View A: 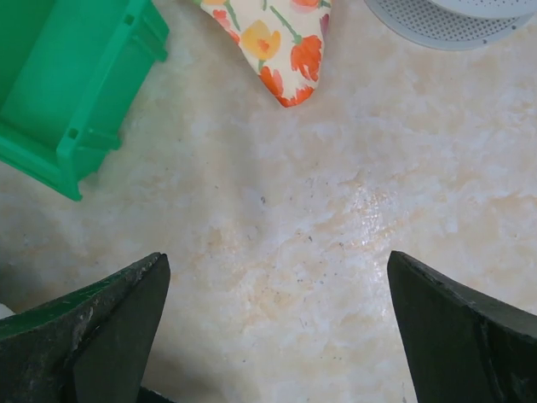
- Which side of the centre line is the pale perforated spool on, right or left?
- right
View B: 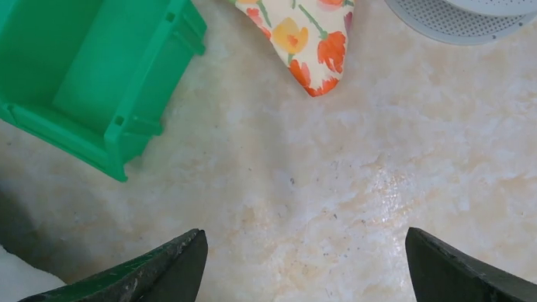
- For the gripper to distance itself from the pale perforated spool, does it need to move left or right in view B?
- left
